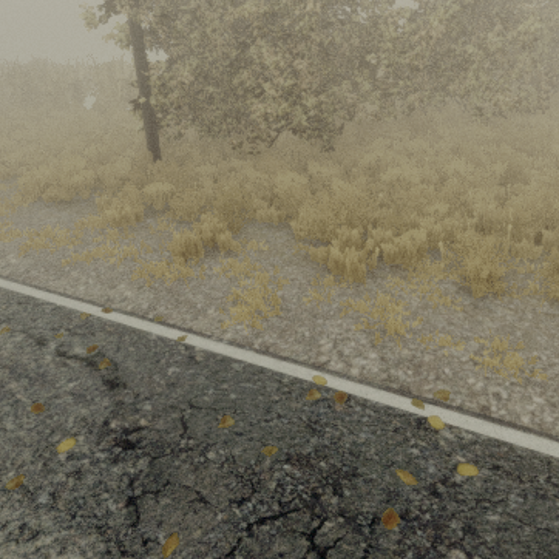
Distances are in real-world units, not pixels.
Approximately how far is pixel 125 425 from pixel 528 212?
19.4 ft

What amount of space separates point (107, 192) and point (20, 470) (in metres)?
6.96

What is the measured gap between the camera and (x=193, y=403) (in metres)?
4.73

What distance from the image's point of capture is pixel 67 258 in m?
7.75

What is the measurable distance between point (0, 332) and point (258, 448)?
3561 mm

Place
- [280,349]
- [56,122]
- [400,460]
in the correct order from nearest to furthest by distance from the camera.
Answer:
1. [400,460]
2. [280,349]
3. [56,122]

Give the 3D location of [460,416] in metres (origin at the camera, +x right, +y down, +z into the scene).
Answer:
(1.53, 1.12, 4.52)

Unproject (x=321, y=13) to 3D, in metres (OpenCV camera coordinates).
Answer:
(0.95, -6.02, 10.48)

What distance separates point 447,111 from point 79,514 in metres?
11.6

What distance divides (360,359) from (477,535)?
200 centimetres

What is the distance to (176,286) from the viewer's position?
6.84 m

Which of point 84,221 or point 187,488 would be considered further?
point 84,221

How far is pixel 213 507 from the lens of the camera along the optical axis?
3843mm

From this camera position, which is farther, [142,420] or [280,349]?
[280,349]

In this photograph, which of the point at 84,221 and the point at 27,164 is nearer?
the point at 84,221

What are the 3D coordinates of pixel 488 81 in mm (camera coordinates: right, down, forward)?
(4458, -4290, 10385)

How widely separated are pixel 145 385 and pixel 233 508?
1.62 meters

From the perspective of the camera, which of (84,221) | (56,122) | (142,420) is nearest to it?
(142,420)

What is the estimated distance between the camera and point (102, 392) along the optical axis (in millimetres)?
4896

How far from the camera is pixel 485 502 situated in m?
3.82

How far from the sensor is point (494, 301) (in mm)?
6092

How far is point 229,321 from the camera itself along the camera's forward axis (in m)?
5.96

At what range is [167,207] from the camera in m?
9.25
